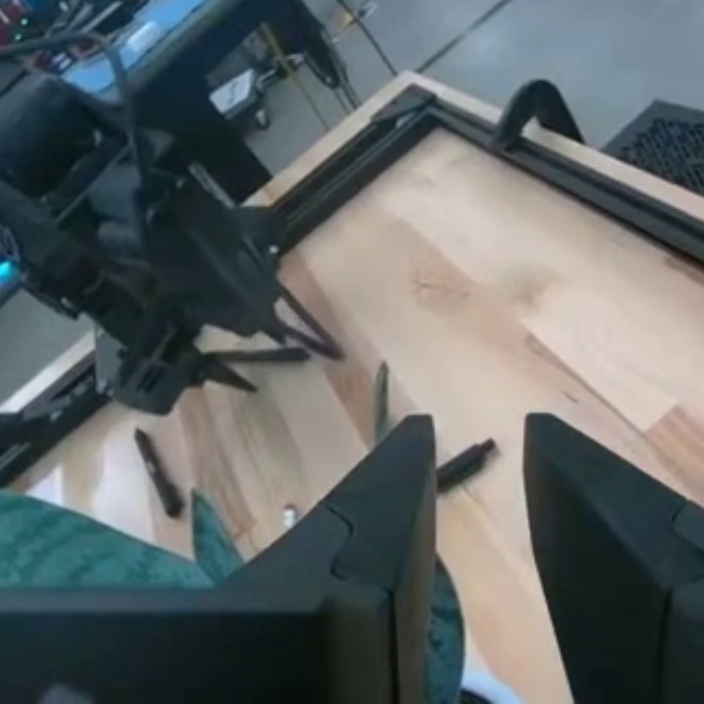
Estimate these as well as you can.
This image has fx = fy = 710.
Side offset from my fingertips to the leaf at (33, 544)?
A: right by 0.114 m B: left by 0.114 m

B

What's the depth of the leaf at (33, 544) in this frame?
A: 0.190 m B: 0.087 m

A

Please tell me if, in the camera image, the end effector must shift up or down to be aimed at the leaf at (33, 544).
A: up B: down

B

